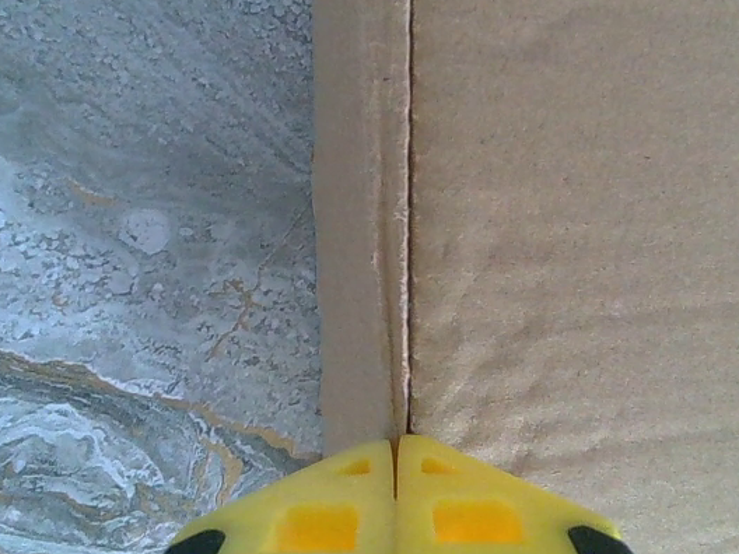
greater camera distance (the point at (599, 171), the point at (2, 101)) = The point at (599, 171).
the point at (532, 148) z-depth = 13.4 centimetres.
the point at (368, 112) z-depth = 12.1 centimetres.
proximity winner the point at (52, 305) vs the point at (640, 151) = The point at (52, 305).
the point at (470, 294) distance from lens = 13.6 centimetres.
line length the point at (532, 148) to the point at (640, 151) = 3.4 centimetres.
3D dist the point at (368, 112) to the point at (470, 294) = 5.0 centimetres.
